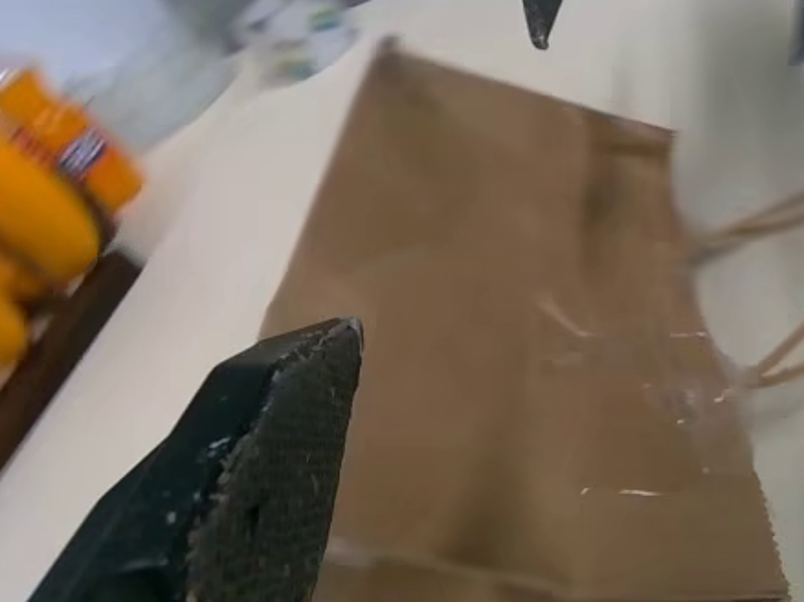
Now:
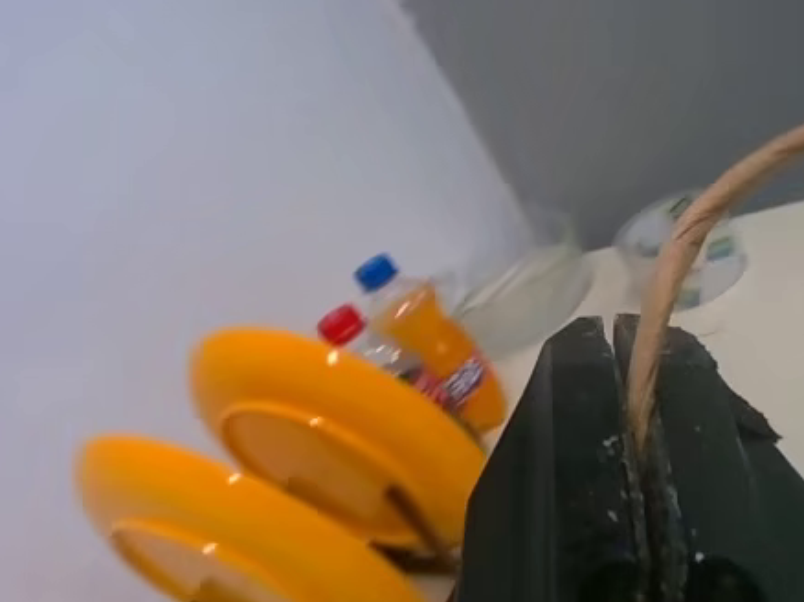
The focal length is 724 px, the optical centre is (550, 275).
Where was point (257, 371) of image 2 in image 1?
out of view
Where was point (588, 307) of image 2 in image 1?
[226, 97]
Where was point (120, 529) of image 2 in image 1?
out of view
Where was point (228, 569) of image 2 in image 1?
out of view
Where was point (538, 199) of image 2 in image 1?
[190, 6]
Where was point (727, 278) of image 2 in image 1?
[337, 49]
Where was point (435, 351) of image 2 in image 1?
[38, 122]
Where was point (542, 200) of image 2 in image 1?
[194, 8]
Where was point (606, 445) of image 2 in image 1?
on the gripper
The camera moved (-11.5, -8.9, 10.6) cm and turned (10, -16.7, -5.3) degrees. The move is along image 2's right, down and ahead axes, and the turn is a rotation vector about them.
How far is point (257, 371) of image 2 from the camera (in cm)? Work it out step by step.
Match in image 1: out of view, so can't triangulate
Estimated depth ≈ 33.7 cm
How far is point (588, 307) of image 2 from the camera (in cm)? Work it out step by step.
Match in image 1: (226, 97)
Lens distortion: small
Corrected for the turn = (226, 97) rotated by (-10, 16.7, 5.3) degrees = (471, 219)
Parallax in x = 471 - 588 = -117 px
Pixels from centre = 471 - 550 = -79 px
Depth = (focal length * move right - pixels from centre * move ahead) / parallax = (724 * (-11.5) - (-79) * 10.6) / (-117) = (-8326 - (-837.4)) / (-117) = -7488.6 / (-117) = 64.0 cm
